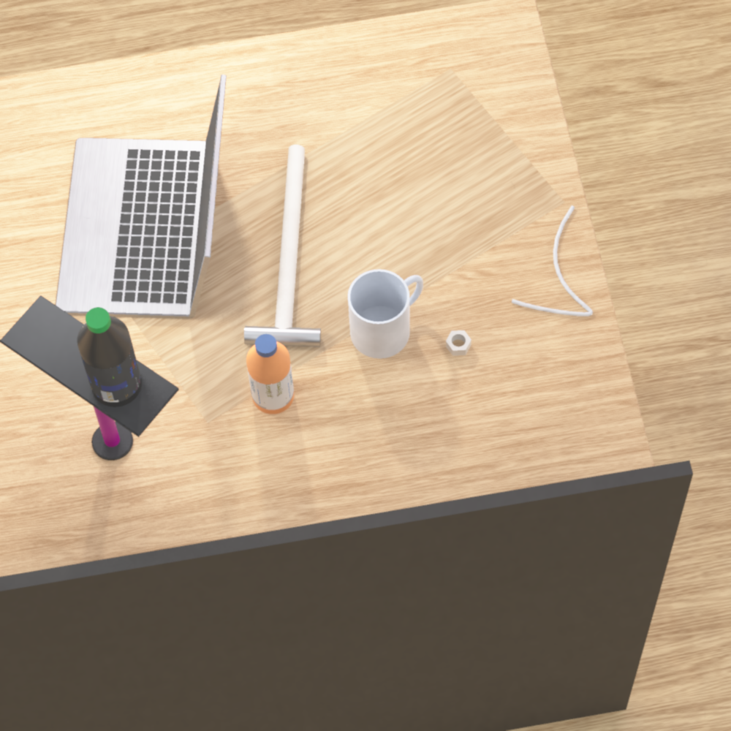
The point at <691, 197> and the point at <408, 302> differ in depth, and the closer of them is the point at <408, 302>.
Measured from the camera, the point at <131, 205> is 10.6 feet away.
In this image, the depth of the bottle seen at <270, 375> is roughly 9.8 feet.
